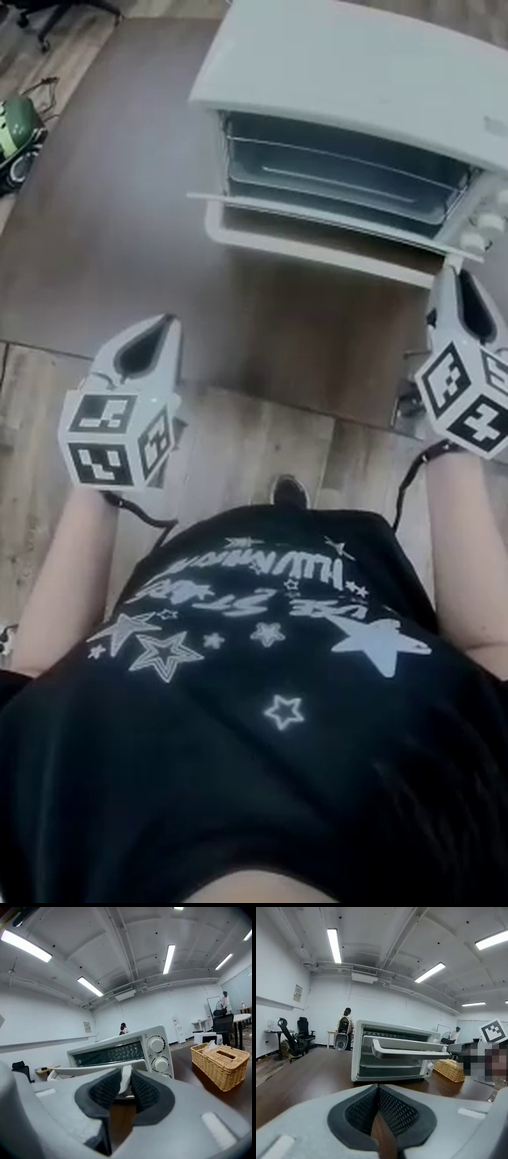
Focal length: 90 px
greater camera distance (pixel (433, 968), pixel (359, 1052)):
pixel (433, 968)
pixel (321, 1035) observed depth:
3.28 m
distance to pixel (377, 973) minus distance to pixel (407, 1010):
-1.02 m
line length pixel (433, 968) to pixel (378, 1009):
2.55 m
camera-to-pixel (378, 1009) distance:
3.89 m
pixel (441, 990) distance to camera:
4.12 m
